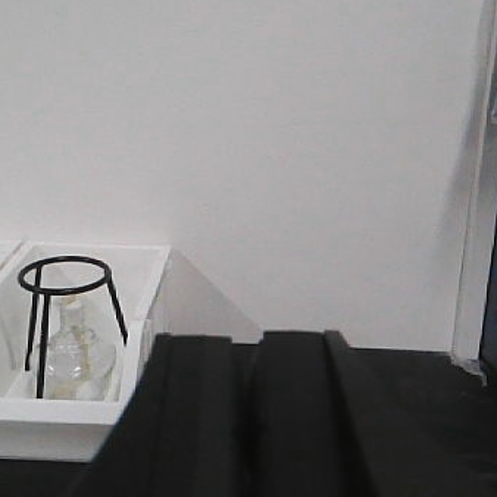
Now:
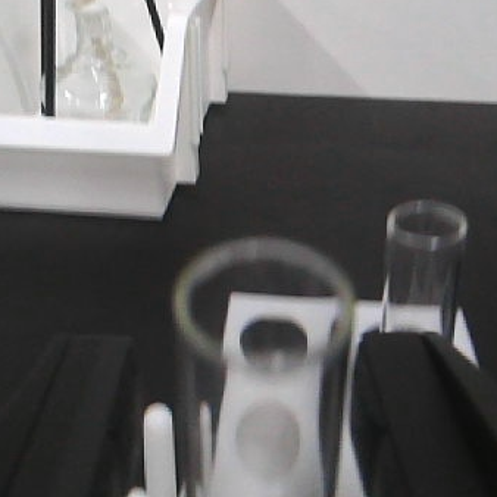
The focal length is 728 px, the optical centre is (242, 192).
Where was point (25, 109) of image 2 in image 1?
[12, 369]
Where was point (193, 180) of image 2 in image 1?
hidden
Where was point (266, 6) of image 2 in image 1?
[197, 281]
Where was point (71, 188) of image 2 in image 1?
[56, 445]
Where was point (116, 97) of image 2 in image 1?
[86, 367]
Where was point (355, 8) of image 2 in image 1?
[261, 283]
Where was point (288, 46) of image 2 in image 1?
[213, 308]
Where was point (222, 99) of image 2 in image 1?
hidden
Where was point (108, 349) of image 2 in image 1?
on the gripper
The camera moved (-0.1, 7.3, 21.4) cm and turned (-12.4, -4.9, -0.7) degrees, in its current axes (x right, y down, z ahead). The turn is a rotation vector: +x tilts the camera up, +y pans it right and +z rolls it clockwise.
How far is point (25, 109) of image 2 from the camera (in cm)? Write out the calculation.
Same point in image 1: (12, 369)
Lens distortion: small
With the camera's turn undone = (12, 369) rotated by (12.4, 4.9, 0.7) degrees = (83, 204)
Shift in y = 204 − 109 = 95 px
Pixels from centre = 204 − 192 = 12 px
Depth = (focal length × move down − pixels from centre × move ahead) / shift = (728 × 7.3 − 12 × 21.4) / 95 = (5314.4 − 256.8) / 95 = 5057.6 / 95 = 53.2 cm
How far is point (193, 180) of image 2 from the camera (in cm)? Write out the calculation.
Same point in image 1: hidden, so can't triangulate
Depth ≈ 46.4 cm
